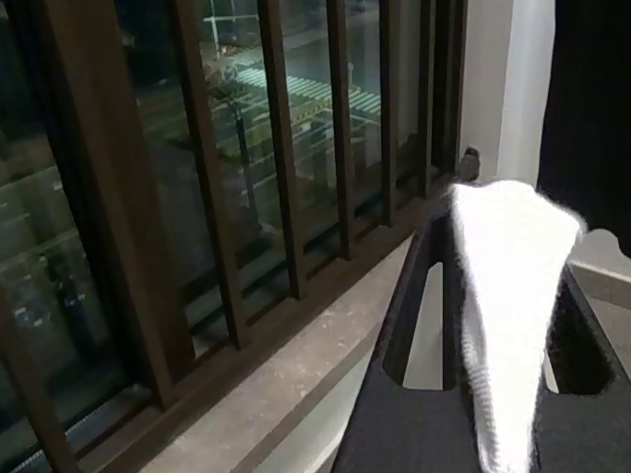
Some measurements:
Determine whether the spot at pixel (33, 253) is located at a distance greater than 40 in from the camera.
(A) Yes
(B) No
(B) No
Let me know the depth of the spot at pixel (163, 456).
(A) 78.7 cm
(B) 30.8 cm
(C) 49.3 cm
(A) 78.7 cm
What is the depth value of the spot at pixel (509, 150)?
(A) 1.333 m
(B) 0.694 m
(A) 1.333 m
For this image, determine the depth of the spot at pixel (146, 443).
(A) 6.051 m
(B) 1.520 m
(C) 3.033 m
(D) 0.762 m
(D) 0.762 m
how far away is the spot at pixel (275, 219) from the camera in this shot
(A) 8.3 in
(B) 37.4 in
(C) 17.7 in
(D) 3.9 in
(B) 37.4 in
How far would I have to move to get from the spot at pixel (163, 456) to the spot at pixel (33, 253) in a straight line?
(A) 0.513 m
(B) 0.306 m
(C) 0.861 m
(B) 0.306 m
